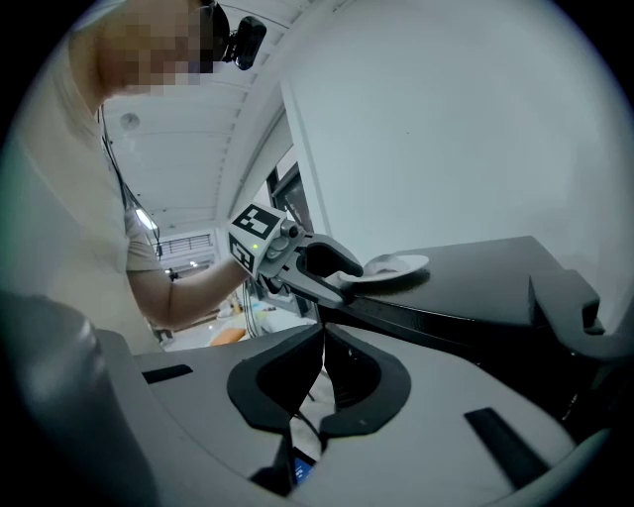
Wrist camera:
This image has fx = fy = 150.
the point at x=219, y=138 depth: 149.4 cm
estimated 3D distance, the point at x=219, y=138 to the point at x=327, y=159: 199.2 cm
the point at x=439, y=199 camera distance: 39.5 cm
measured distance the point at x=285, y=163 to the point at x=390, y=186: 129.4 cm
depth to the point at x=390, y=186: 50.4 cm
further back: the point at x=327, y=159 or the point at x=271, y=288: The point at x=327, y=159
